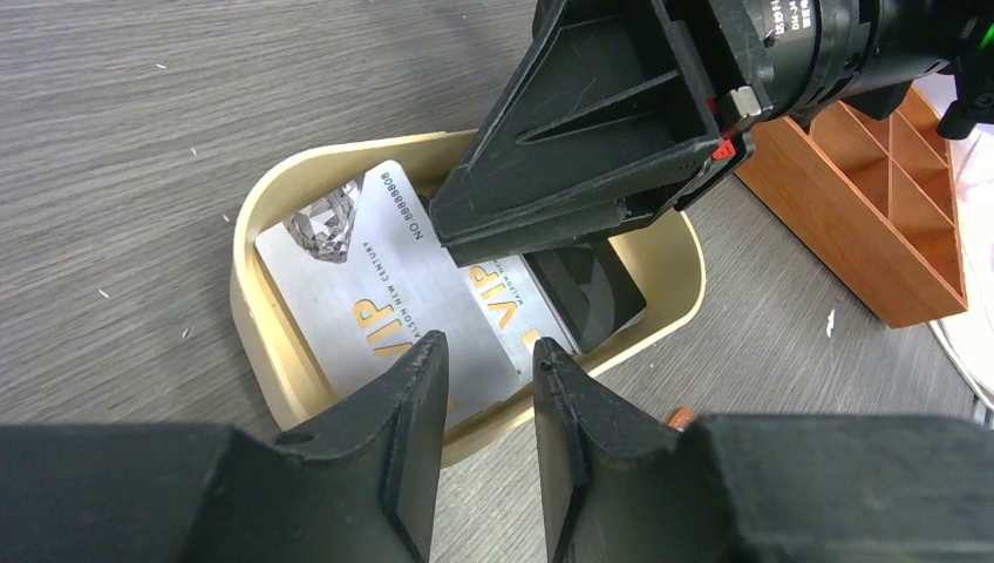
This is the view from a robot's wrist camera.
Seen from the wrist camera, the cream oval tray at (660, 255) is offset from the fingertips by 7.7 cm to the right.
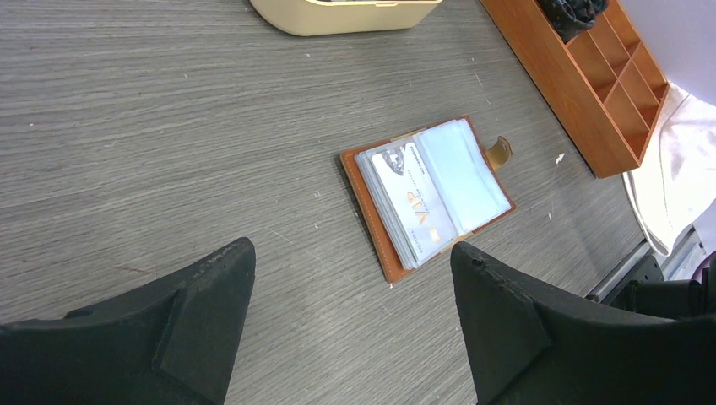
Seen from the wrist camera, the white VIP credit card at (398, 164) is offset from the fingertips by 3.4 cm to the right.
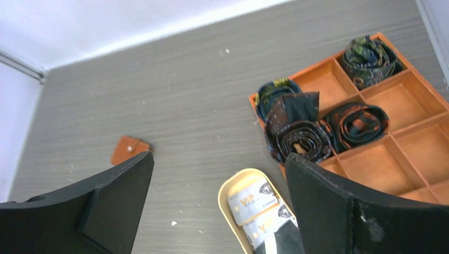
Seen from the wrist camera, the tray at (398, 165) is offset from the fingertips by 28.4 cm to the right.
